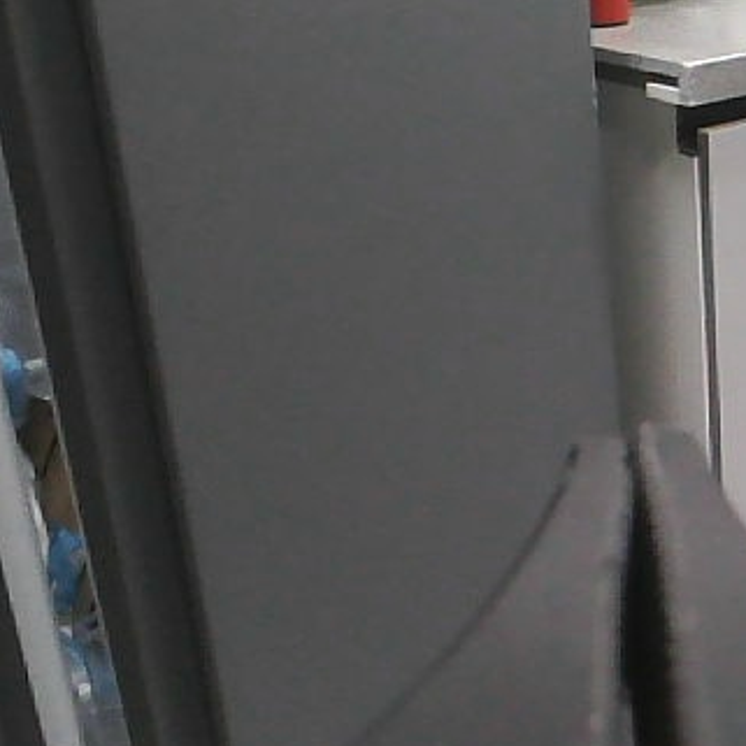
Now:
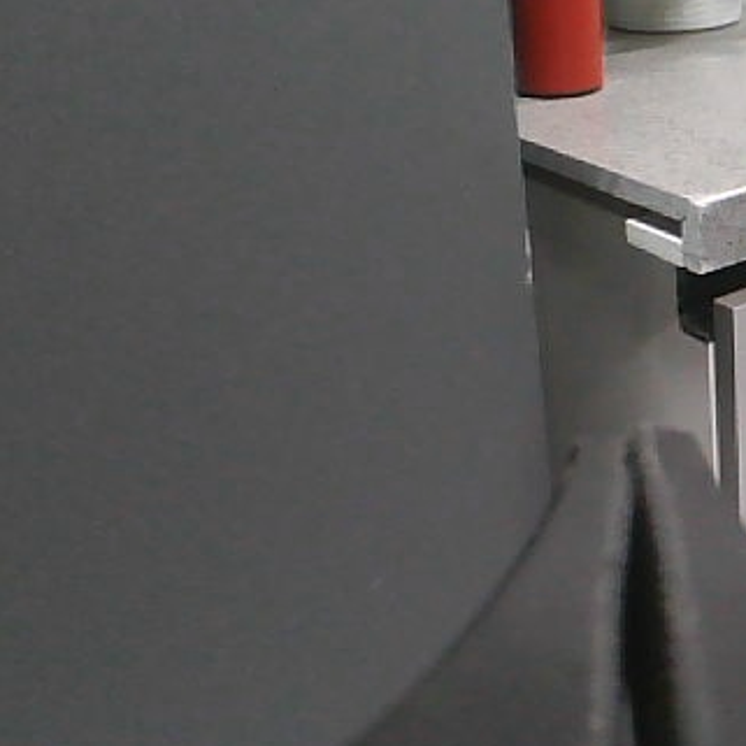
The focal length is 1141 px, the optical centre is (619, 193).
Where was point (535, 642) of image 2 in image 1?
on the gripper
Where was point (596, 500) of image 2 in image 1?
on the gripper
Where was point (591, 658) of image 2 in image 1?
on the gripper
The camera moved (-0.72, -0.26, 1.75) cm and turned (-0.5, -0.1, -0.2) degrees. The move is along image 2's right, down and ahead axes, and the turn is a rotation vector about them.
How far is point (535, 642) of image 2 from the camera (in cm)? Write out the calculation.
Match in image 1: it moves with the camera, so can't triangulate
Estimated depth ≈ 7.5 cm
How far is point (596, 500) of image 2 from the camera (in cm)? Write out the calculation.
Match in image 1: it moves with the camera, so can't triangulate
Estimated depth ≈ 9.5 cm
